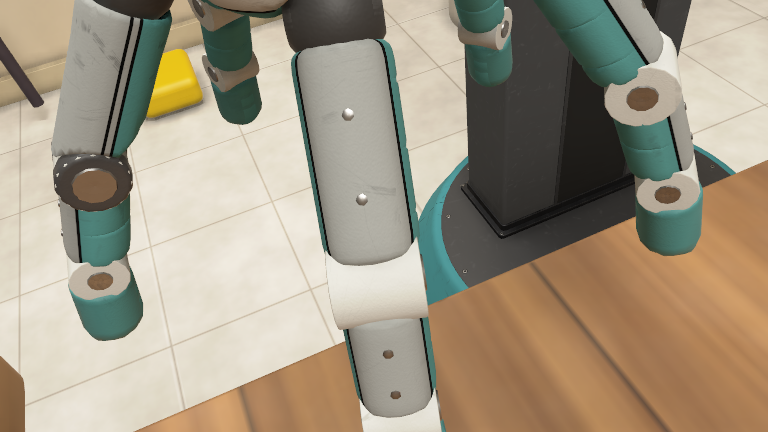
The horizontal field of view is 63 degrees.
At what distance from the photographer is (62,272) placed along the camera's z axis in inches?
56.92

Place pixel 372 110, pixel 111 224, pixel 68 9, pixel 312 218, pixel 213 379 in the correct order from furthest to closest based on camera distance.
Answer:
pixel 68 9, pixel 312 218, pixel 213 379, pixel 111 224, pixel 372 110

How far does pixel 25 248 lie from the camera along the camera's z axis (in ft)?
4.978

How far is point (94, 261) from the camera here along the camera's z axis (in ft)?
0.559

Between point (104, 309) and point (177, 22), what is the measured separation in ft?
6.838

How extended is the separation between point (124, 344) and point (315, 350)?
1.319 ft

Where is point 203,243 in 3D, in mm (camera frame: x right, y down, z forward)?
(-418, 64, 1456)

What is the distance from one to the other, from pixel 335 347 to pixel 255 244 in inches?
47.01

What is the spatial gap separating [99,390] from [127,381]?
0.054 m

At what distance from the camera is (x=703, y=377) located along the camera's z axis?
0.792 feet

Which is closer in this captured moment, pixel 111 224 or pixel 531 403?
pixel 111 224

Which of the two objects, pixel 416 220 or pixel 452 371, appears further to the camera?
pixel 452 371

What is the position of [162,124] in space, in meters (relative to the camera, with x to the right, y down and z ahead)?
(-0.639, -0.264, 1.812)

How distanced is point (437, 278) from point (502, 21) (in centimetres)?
78.8

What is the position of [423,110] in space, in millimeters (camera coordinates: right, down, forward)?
(107, -287, 1708)

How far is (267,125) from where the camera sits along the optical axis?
1.747 meters

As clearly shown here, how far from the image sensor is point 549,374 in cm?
25.0

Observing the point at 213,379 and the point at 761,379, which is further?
the point at 213,379

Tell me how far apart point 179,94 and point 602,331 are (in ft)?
5.690

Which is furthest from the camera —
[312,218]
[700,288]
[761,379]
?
[312,218]

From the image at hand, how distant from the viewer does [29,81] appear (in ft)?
5.981

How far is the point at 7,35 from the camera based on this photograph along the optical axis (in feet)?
6.202

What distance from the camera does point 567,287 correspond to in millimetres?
278
